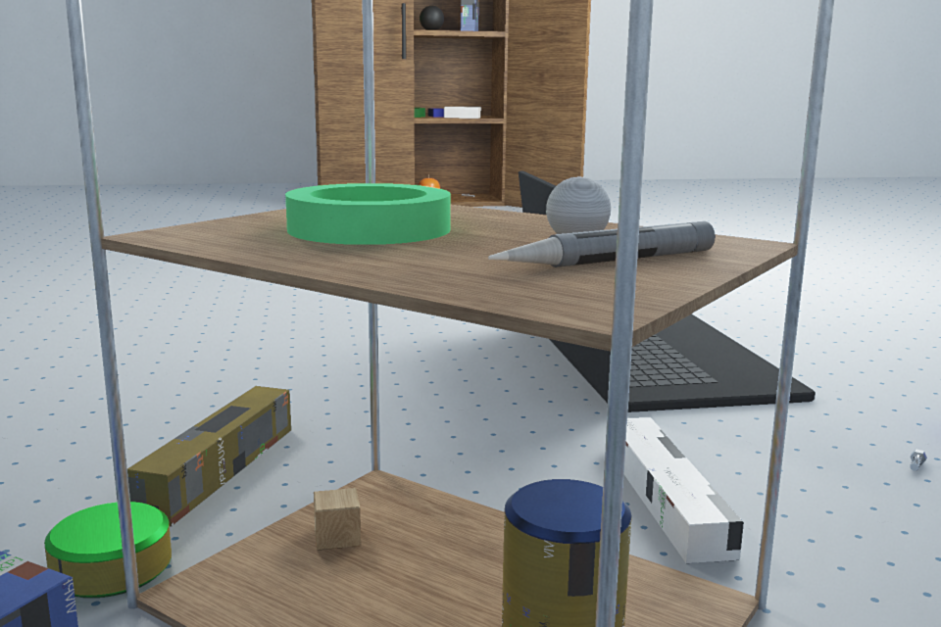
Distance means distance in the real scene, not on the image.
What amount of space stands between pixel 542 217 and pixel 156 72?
249.1 centimetres

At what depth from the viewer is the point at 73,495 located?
2.524 ft

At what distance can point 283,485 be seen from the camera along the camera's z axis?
792 millimetres

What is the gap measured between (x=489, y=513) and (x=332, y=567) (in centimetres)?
14.5

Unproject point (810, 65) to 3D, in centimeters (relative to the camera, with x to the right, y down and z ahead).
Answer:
(122.2, -89.4, 317.2)

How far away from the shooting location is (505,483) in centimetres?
80.1

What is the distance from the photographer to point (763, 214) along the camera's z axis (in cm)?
240.4

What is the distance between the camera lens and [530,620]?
1.647 ft

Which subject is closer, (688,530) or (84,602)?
(84,602)

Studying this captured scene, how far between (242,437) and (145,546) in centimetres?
19.7

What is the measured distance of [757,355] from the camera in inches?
44.92

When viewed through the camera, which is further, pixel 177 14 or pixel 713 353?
pixel 177 14

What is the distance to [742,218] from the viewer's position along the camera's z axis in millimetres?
2316

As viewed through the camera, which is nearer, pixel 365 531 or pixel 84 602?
pixel 84 602

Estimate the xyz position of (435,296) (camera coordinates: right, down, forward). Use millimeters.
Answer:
(-16, -8, 410)

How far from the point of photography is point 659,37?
3.05 meters

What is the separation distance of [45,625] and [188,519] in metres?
0.24
